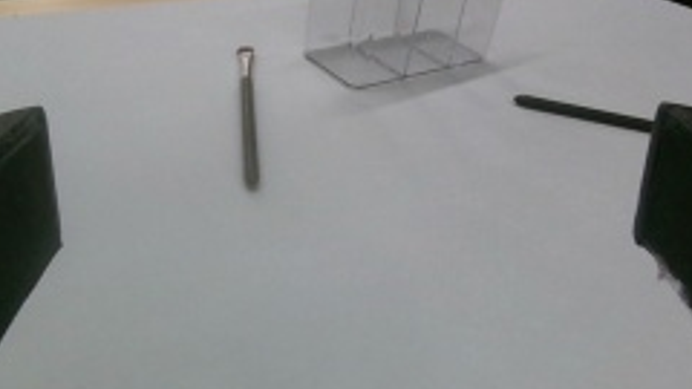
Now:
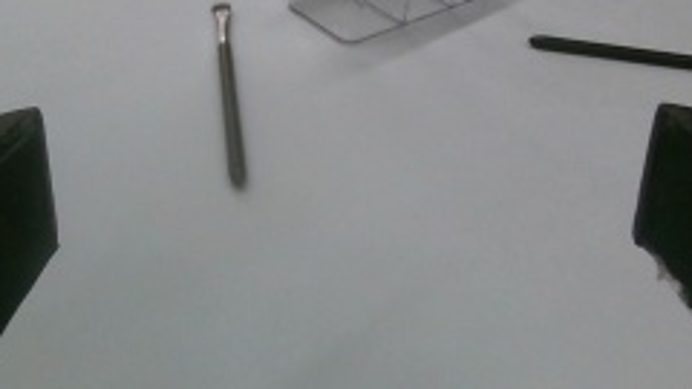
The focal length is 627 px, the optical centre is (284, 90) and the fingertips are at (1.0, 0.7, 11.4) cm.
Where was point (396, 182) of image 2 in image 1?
[389, 200]
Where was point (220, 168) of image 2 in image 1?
[235, 177]
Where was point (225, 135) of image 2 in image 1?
[243, 149]
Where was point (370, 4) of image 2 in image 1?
[376, 59]
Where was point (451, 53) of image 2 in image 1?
[445, 103]
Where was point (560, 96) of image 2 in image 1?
[538, 145]
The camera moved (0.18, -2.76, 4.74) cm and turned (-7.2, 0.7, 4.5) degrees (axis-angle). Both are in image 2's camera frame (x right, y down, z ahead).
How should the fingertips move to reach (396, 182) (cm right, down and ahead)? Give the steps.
Match in image 1: (389, 200)
Lens distortion: small
Without the rotation = (389, 200) rotated by (7.2, -0.7, -4.5) degrees = (385, 112)
Disparity in y = 112 - 182 = -70 px
Pixels from centre = 112 - 90 = 22 px
Depth = (focal length · move down - pixels from centre · move ahead) / disparity = (627 · (-2.76) - 22 · 4.74) / (-70) = (-1730.52 - 104.28) / (-70) = -1834.8 / (-70) = 26.2 cm
Right of the camera = (x - centre x) · depth / focal length = (396 - 284) · 26.2 / 627 = 4.7 cm
Down from the camera = (y - centre y) · depth / focal length = (182 - 90) · 26.2 / 627 = 3.8 cm
From the fingertips = (right, down, depth) - fingertips = (4.7, 3.8, 26.2) - (1.0, 0.7, 11.4) = (3.7, 3.1, 14.8) cm
If I closed now, would that point be between the fingertips? no
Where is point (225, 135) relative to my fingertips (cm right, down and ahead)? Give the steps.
Match in image 1: (243, 149)
Lens distortion: small
Without the rotation = (243, 149) rotated by (7.2, -0.7, -4.5) degrees = (237, 73)
Disparity in y = 73 - 135 = -62 px
Pixels from centre = 73 - 90 = -17 px
Depth = (focal length · move down - pixels from centre · move ahead) / disparity = (627 · (-2.76) - (-17) · 4.74) / (-62) = (-1730.52 - (-80.58)) / (-62) = -1649.94 / (-62) = 26.6 cm
Right of the camera = (x - centre x) · depth / focal length = (225 - 284) · 26.6 / 627 = -2.5 cm
Down from the camera = (y - centre y) · depth / focal length = (135 - 90) · 26.6 / 627 = 1.9 cm
From the fingertips = (right, down, depth) - fingertips = (-2.5, 1.9, 26.6) - (1.0, 0.7, 11.4) = (-3.5, 1.2, 15.2) cm
If I closed now, would that point be between the fingertips? no
